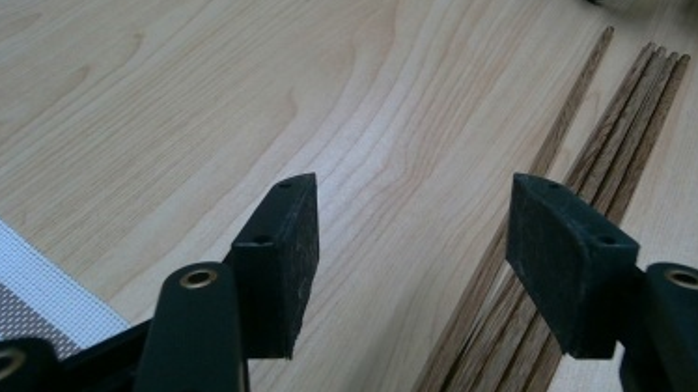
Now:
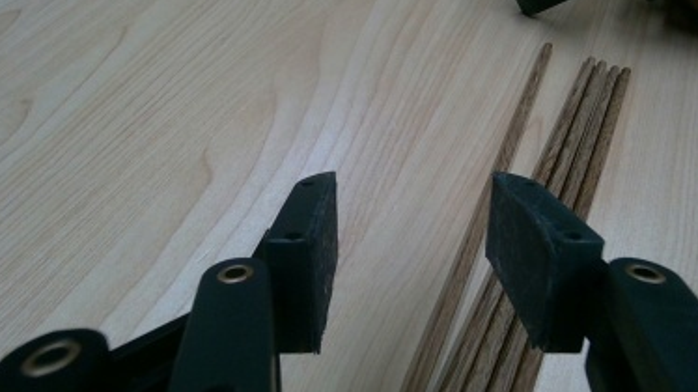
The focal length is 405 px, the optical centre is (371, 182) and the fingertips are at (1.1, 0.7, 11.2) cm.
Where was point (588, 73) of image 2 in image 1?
[648, 56]
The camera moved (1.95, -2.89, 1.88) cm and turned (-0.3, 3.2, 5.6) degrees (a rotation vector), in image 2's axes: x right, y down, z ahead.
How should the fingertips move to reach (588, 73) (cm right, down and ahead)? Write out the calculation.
Match in image 1: (648, 56)
Lens distortion: small
Corrected for the turn = (648, 56) rotated by (0.3, -3.2, -5.6) degrees = (603, 34)
Shift in y = 34 - 73 = -39 px
Pixels from centre = 34 - 182 = -148 px
Depth = (focal length * move down - pixels from centre * move ahead) / shift = (405 * (-2.89) - (-148) * 1.88) / (-39) = (-1170.45 - (-278.24)) / (-39) = -892.21 / (-39) = 22.9 cm
Right of the camera = (x - centre x) * depth / focal length = (588 - 371) * 22.9 / 405 = 12.3 cm
Down from the camera = (y - centre y) * depth / focal length = (73 - 182) * 22.9 / 405 = -6.2 cm
Offset = (right, down, depth) - fingertips = (12.3, -6.2, 22.9) - (1.1, 0.7, 11.2) = (11.2, -6.9, 11.7) cm
Between the fingers? no
